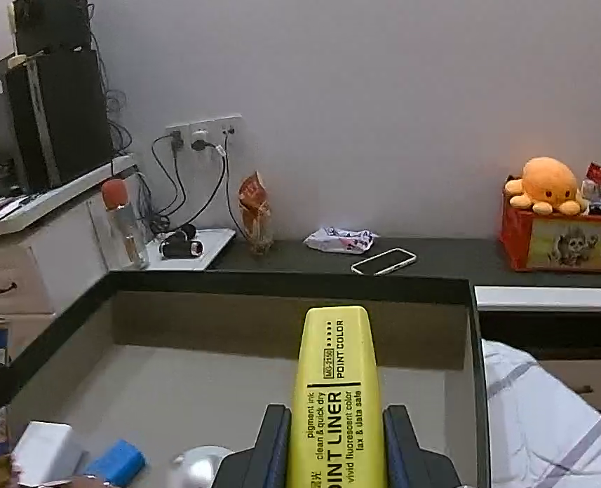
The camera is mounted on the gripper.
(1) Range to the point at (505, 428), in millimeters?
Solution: 207
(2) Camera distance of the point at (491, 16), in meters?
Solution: 0.954
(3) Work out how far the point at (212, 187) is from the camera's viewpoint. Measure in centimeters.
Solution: 130.7
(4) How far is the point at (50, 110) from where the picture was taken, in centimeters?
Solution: 97.8
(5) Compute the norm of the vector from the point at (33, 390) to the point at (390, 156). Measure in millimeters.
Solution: 1077
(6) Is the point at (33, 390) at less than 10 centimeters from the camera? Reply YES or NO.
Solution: NO.
